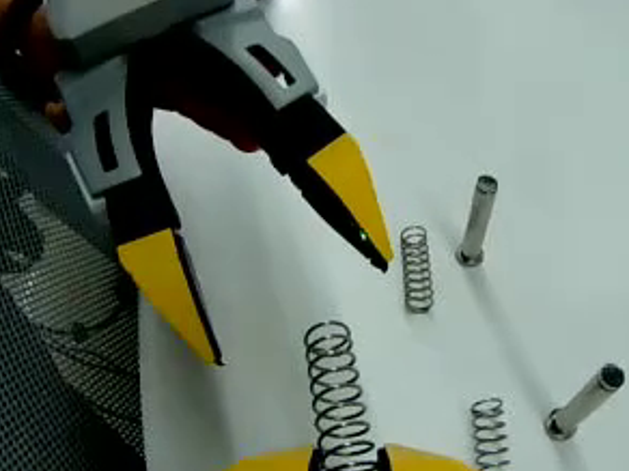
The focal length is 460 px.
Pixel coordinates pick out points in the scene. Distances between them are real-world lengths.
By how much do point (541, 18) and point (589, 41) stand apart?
0.266ft

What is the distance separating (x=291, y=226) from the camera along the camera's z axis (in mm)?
287

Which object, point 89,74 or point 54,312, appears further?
point 54,312

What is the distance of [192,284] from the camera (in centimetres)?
14.2

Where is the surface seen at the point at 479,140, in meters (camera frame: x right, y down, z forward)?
(0.128, -0.075, 0.334)

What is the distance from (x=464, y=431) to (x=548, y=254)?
0.416ft

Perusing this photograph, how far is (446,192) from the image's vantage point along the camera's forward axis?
0.977 feet

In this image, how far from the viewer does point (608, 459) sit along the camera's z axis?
166mm

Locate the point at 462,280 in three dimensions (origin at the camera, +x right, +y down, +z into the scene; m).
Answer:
(0.084, 0.026, 0.248)

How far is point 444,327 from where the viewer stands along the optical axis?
0.752ft

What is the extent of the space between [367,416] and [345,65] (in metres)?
0.343

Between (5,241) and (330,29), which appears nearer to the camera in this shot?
(5,241)

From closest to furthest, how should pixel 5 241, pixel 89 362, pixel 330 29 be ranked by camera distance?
pixel 5 241, pixel 89 362, pixel 330 29

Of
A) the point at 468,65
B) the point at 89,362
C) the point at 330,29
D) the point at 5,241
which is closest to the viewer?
the point at 5,241

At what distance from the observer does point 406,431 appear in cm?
19.3

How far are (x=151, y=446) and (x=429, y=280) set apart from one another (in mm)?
171

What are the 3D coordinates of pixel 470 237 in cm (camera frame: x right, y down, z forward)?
(8.6, 0.1, 24.1)

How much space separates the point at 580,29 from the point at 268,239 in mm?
534

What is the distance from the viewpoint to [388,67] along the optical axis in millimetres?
423

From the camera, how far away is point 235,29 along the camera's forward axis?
0.171 meters

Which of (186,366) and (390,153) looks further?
(390,153)

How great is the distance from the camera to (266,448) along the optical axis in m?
0.194

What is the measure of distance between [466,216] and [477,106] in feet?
0.462
